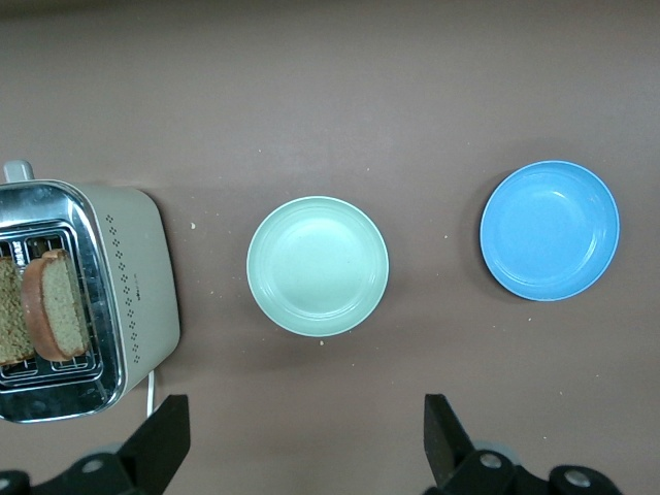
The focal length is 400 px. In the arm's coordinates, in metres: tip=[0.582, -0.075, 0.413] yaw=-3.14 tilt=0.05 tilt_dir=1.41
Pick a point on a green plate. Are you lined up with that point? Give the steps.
Green plate: pixel (317, 255)
Where the gripper would land: (328, 257)
Error right in the image ≈ -0.016 m
Error up in the image ≈ 0.003 m
Image right, in the arm's axes = (cos(yaw), sin(yaw)) = (cos(-3.14), sin(-3.14)) = (-1.000, -0.002)
Image up, in the arm's axes = (-sin(yaw), cos(yaw)) = (0.002, -1.000)
Move = error right * image right + error up * image up = -0.016 * (-1.000, -0.002) + 0.003 * (0.002, -1.000) = (0.016, -0.003) m
Target = tip + move = (0.582, -0.075) + (0.016, -0.003) = (0.598, -0.078) m
Length of the move = sqrt(0.016^2 + (-0.003)^2) = 0.016 m
Lined up (within 0.02 m)? 0.016 < 0.02, so yes
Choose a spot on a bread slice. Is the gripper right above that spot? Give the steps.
Bread slice: pixel (52, 298)
Where the gripper would land: (328, 257)
Error right in the image ≈ -0.255 m
Error up in the image ≈ -0.004 m
Image right, in the arm's axes = (cos(yaw), sin(yaw)) = (cos(-3.14), sin(-3.14)) = (-1.000, -0.002)
Image up, in the arm's axes = (-sin(yaw), cos(yaw)) = (0.002, -1.000)
Move = error right * image right + error up * image up = -0.255 * (-1.000, -0.002) + (-0.004) * (0.002, -1.000) = (0.255, 0.005) m
Target = tip + move = (0.582, -0.075) + (0.255, 0.005) = (0.837, -0.070) m
Length of the move = sqrt(0.255^2 + 0.005^2) = 0.255 m
Lined up (within 0.02 m)? 0.255 >= 0.02, so no
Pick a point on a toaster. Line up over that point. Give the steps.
Toaster: pixel (108, 227)
Where the gripper would land: (328, 257)
Error right in the image ≈ -0.231 m
Error up in the image ≈ 0.057 m
Image right, in the arm's axes = (cos(yaw), sin(yaw)) = (cos(-3.14), sin(-3.14)) = (-1.000, -0.002)
Image up, in the arm's axes = (-sin(yaw), cos(yaw)) = (0.002, -1.000)
Move = error right * image right + error up * image up = -0.231 * (-1.000, -0.002) + 0.057 * (0.002, -1.000) = (0.231, -0.057) m
Target = tip + move = (0.582, -0.075) + (0.231, -0.057) = (0.813, -0.132) m
Length of the move = sqrt(0.231^2 + (-0.057)^2) = 0.238 m
Lined up before moving (within 0.02 m)? 0.238 >= 0.02, so no
